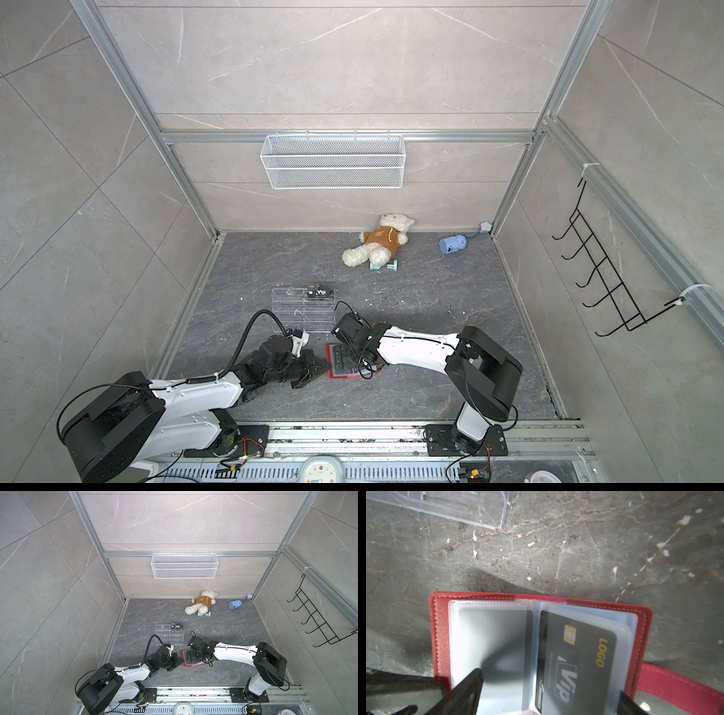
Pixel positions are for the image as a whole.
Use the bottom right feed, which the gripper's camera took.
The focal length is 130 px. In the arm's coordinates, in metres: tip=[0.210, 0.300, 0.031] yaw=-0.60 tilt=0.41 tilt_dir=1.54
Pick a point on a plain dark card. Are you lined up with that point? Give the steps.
Plain dark card: pixel (497, 642)
Going straight down, the gripper lands at: (537, 669)
Error right in the image ≈ -0.027 m
Error up in the image ≈ 0.022 m
Image right, in the arm's axes = (cos(yaw), sin(yaw)) = (cos(-0.60), sin(-0.60)) = (0.825, -0.565)
Image up, in the arm's axes = (-sin(yaw), cos(yaw)) = (0.565, 0.825)
Move = error right · image right + error up · image up = -0.027 · (0.825, -0.565) + 0.022 · (0.565, 0.825) = (-0.010, 0.033) m
Target = tip + move = (0.210, 0.300) + (-0.010, 0.033) = (0.200, 0.333) m
Length of the move = √((-0.010)² + 0.033²) = 0.034 m
Lined up (within 0.02 m)? 0.034 ≥ 0.02, so no
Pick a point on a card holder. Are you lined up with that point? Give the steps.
Card holder: pixel (441, 630)
Going straight down, the gripper lands at: (537, 669)
Error right in the image ≈ -0.064 m
Error up in the image ≈ 0.033 m
Image right, in the arm's axes = (cos(yaw), sin(yaw)) = (cos(-0.60), sin(-0.60)) = (0.825, -0.565)
Image up, in the arm's axes = (-sin(yaw), cos(yaw)) = (0.565, 0.825)
Move = error right · image right + error up · image up = -0.064 · (0.825, -0.565) + 0.033 · (0.565, 0.825) = (-0.034, 0.063) m
Target = tip + move = (0.210, 0.300) + (-0.034, 0.063) = (0.176, 0.363) m
Length of the move = √((-0.034)² + 0.063²) = 0.072 m
Lined up (within 0.02 m)? 0.072 ≥ 0.02, so no
